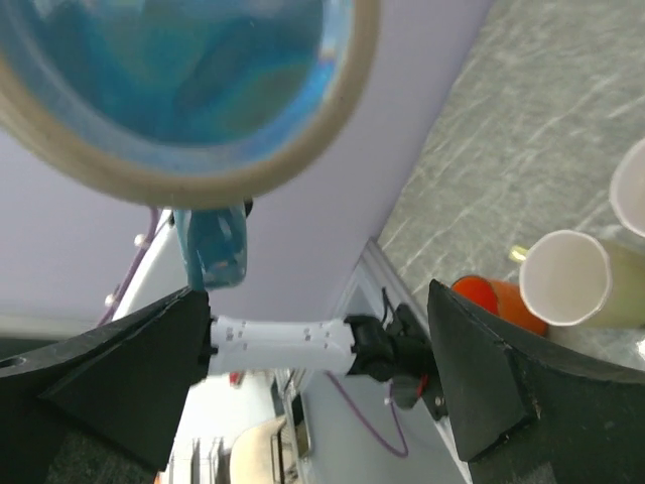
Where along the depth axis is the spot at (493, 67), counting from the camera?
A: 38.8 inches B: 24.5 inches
B
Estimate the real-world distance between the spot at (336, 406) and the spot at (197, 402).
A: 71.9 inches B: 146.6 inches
A
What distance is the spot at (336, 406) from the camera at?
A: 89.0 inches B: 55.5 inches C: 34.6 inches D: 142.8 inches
C
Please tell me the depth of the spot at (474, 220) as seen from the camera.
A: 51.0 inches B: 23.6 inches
B
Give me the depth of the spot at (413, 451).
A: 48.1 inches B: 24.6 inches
B
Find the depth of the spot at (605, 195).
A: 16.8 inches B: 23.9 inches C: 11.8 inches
A
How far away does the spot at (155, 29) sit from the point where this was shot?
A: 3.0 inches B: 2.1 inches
A
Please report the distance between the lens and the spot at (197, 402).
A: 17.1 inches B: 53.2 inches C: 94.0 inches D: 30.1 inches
C
